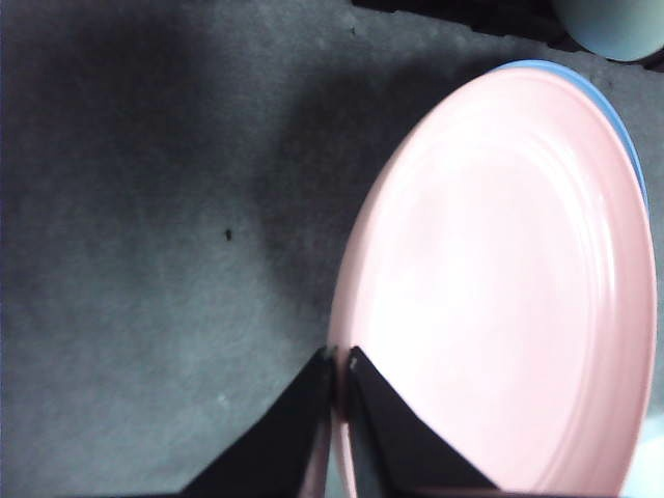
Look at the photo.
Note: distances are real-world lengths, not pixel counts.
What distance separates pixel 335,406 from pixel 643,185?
336 millimetres

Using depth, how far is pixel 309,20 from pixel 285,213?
95 millimetres

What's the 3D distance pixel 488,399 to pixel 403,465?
138 millimetres

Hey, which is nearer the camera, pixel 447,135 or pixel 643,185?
pixel 447,135

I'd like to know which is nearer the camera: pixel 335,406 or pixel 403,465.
pixel 403,465

